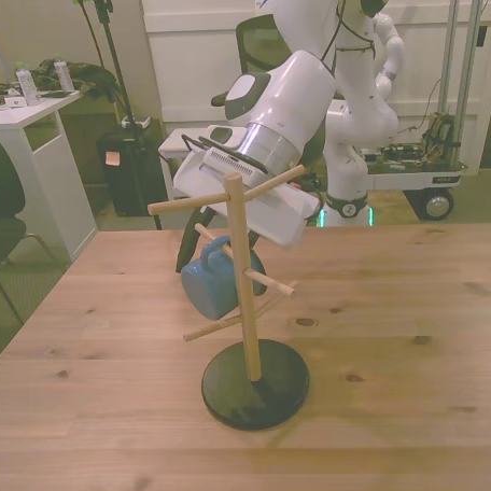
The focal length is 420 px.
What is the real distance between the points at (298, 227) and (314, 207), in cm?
3.6
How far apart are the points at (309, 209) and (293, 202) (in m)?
0.02
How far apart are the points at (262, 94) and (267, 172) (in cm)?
11.7
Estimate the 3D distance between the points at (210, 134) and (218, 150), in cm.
2.6
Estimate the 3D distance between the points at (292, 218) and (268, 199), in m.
0.04
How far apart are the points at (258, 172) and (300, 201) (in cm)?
7.1
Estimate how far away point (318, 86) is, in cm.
56.7
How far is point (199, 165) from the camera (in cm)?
59.9
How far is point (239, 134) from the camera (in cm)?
57.0
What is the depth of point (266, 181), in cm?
56.9
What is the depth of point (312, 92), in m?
0.56
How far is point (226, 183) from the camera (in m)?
0.58
